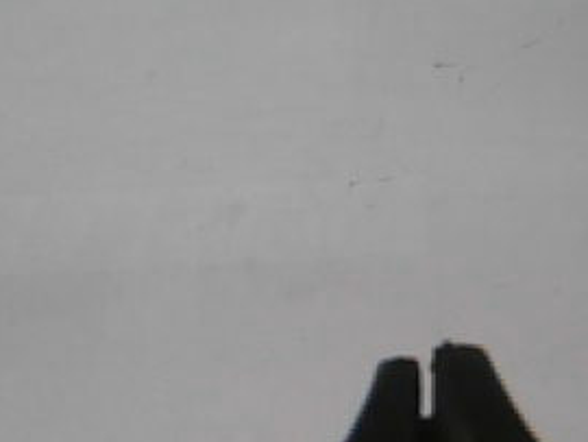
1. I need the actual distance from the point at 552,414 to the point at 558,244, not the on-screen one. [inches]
2 inches
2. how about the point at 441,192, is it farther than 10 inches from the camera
yes
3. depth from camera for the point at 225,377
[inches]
14 inches
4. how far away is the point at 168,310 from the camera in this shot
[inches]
15 inches
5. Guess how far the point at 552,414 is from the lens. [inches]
13 inches
